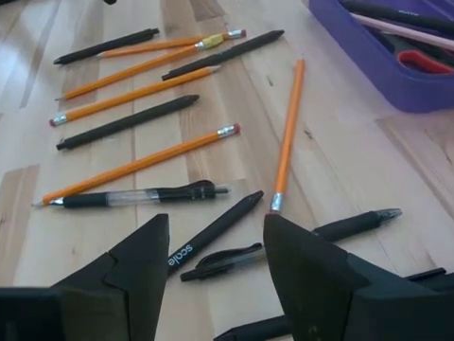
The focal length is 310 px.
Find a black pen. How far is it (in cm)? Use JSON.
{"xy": [242, 207], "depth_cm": 21.1}
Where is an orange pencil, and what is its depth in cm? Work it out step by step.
Pixel: (228, 131)
Edges: (33, 205), (239, 126)
Apparent span = sqrt((239 - 33)^2 + (205 - 126)^2) = 221 px
True span: about 18.6 cm
Depth = focal length * true span / apparent span = 310 * 18.6 / 221 = 26.1 cm
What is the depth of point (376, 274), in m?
0.064
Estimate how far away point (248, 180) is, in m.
0.231
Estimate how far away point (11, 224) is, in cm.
25.0
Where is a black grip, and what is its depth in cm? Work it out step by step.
Pixel: (173, 105)
Edges: (56, 148), (199, 96)
Apparent span = sqrt((199 - 56)^2 + (148 - 96)^2) = 152 px
True span: about 14.4 cm
Depth = focal length * true span / apparent span = 310 * 14.4 / 152 = 29.4 cm
